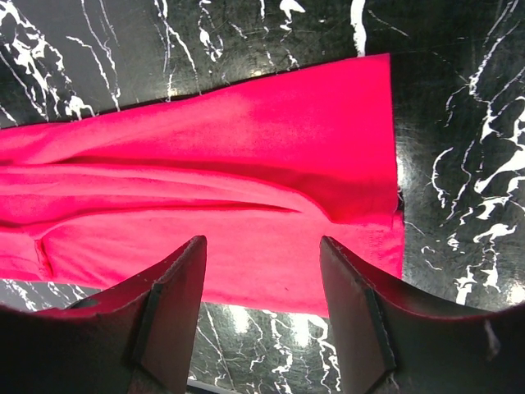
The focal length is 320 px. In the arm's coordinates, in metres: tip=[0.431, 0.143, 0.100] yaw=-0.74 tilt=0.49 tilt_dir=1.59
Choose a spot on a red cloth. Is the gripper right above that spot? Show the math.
Red cloth: at (265, 166)
Where the gripper would land: (306, 171)
Gap right in the picture ≈ -0.030 m
Gap up in the picture ≈ -0.001 m
Picture right, in the arm's axes = (cos(yaw), sin(yaw)) = (cos(-0.74), sin(-0.74)) = (0.738, -0.674)
Picture up, in the arm's axes = (-sin(yaw), cos(yaw)) = (0.674, 0.738)
Move = gap right × picture right + gap up × picture up = -0.030 × (0.738, -0.674) + (-0.001) × (0.674, 0.738) = (-0.023, 0.019) m
Goal = tip + move = (0.431, 0.143) + (-0.023, 0.019) = (0.408, 0.162) m
Distance to move = √((-0.023)² + 0.019²) = 0.030 m
Lined up (within 0.02 m)? 0.030 ≥ 0.02, so no
